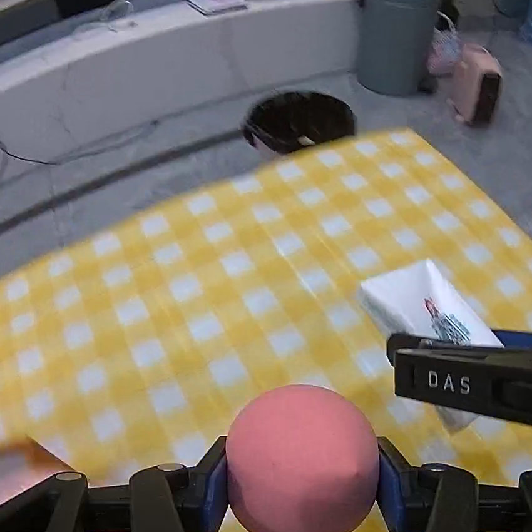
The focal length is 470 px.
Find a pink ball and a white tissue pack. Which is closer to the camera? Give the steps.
Pink ball: pixel (300, 449), depth ≈ 11.3 cm
White tissue pack: pixel (415, 299), depth ≈ 25.3 cm
Depths: 11.3 < 25.3
Answer: pink ball
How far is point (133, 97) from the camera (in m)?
1.142
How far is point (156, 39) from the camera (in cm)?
103.4
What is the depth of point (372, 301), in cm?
24.5
